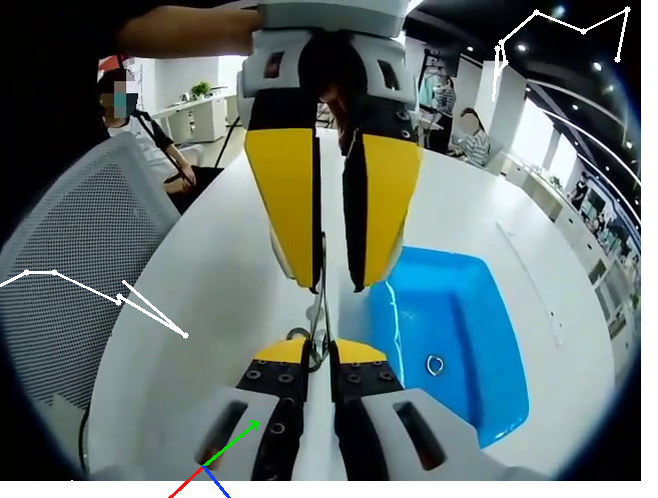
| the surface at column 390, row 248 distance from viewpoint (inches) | 2.5 |
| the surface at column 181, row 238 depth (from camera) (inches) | 8.7 |
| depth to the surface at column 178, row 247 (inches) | 8.3 |
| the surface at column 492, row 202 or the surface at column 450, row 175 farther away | surface at column 450, row 175 |
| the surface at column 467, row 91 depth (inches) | 97.1 |
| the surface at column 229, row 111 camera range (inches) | 120.9 |
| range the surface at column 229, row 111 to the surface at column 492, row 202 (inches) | 163.2 |
